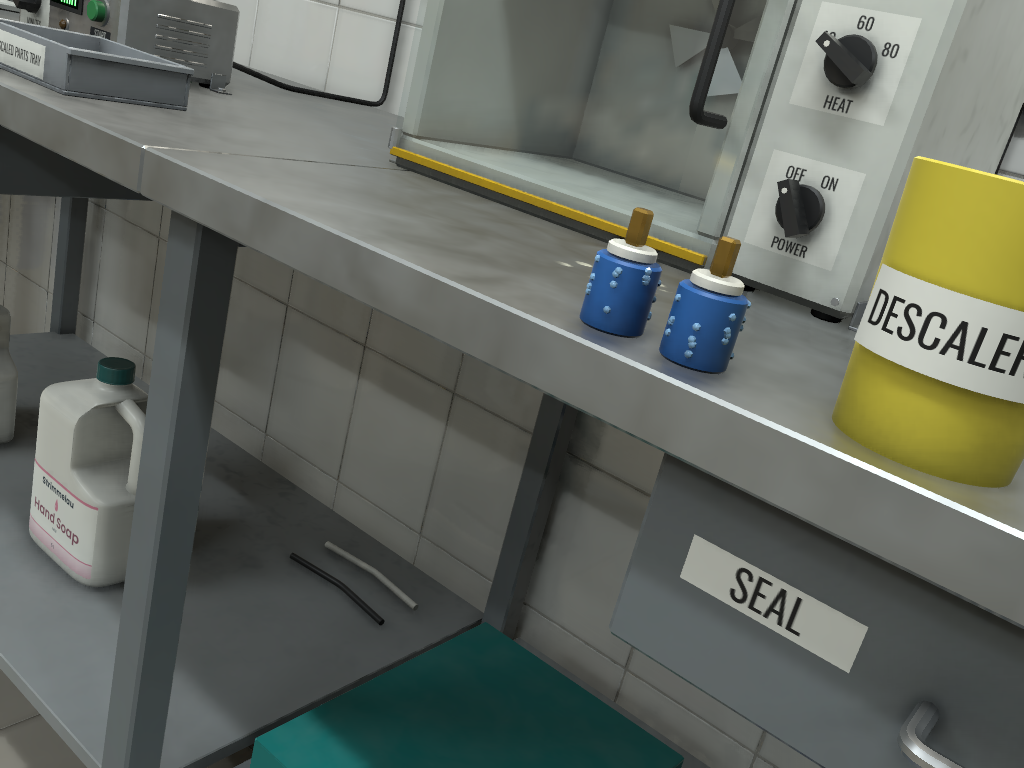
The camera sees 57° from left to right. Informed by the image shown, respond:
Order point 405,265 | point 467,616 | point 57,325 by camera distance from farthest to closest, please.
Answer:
point 57,325, point 467,616, point 405,265

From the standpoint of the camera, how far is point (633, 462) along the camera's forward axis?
126.8 centimetres

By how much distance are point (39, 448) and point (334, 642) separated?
1.565 feet

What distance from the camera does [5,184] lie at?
3.377 feet

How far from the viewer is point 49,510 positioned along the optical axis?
126.8 centimetres

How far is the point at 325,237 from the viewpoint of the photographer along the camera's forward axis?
0.56 meters

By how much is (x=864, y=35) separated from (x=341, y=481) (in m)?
1.21

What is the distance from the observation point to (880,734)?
1.385 ft

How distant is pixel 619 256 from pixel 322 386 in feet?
4.01

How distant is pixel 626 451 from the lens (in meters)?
1.27

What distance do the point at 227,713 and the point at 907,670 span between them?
0.89m

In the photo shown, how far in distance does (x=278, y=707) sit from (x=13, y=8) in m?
1.18

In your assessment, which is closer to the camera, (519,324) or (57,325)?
(519,324)

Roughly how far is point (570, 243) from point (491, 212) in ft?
0.28

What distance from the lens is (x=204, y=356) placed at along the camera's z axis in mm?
754

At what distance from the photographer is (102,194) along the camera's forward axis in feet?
3.67

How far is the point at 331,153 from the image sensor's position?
0.86 m

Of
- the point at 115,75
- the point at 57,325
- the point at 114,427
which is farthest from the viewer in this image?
the point at 57,325

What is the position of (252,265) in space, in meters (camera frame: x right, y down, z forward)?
(-0.473, -0.216, 1.711)

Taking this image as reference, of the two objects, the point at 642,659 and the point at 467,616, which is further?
the point at 467,616

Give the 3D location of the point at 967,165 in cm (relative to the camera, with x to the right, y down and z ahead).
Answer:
(36.1, -17.3, 74.4)

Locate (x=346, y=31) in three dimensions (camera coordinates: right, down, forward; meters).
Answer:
(-0.264, -0.563, 1.501)

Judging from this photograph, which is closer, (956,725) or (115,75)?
(956,725)
